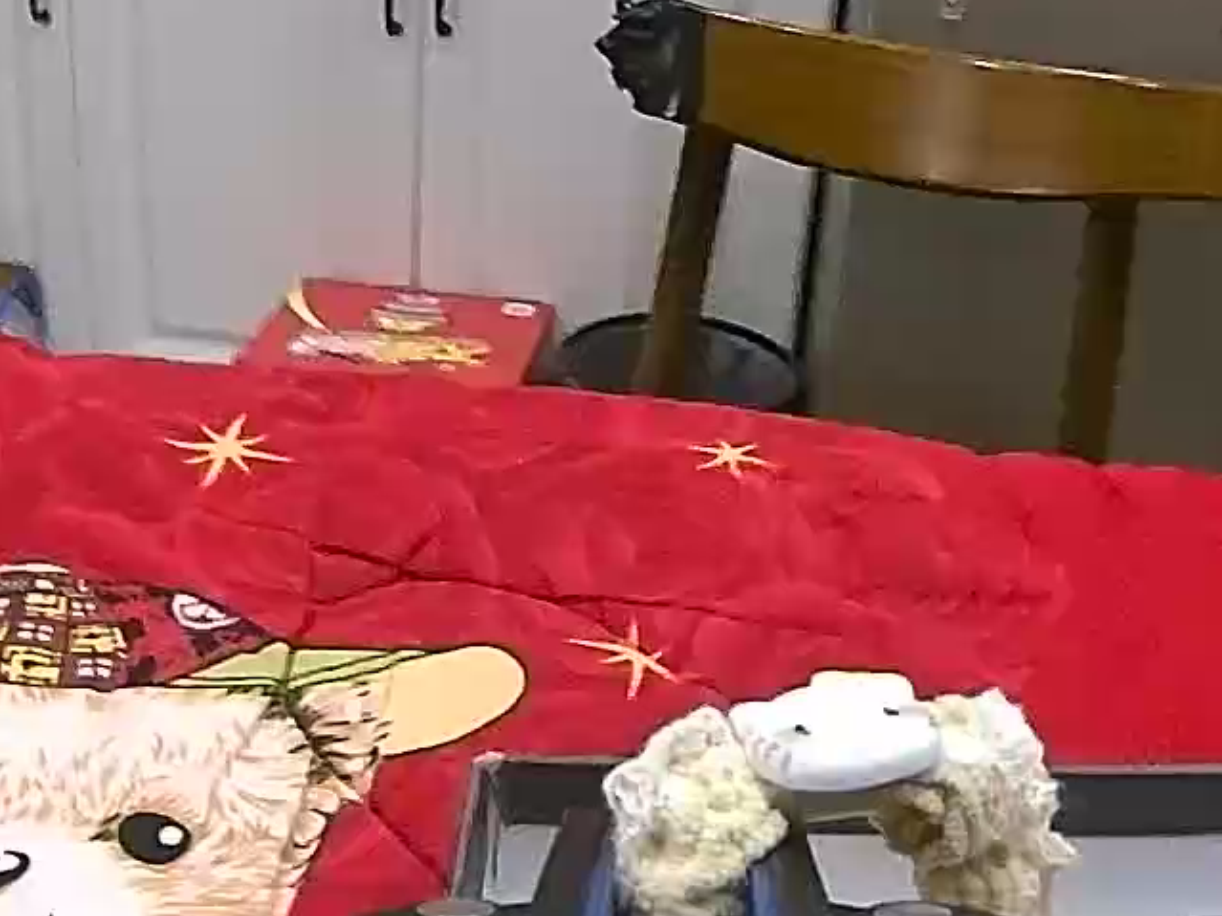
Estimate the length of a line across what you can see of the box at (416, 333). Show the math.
Physical size: about 32.4 cm
Edge pixels: (267, 321), (548, 344)
Apparent size = sqrt((548 - 267)^2 + (344 - 321)^2) = 282 px
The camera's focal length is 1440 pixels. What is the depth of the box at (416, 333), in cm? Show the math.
Depth = focal length * physical size / apparent size = 1440 * 32.4 / 282 = 165.4 cm
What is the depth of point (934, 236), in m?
1.217
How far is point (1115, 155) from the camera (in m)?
0.865
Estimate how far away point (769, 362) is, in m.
1.510
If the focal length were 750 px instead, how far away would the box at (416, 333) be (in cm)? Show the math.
Depth = focal length * physical size / apparent size = 750 * 32.4 / 282 = 86.2 cm
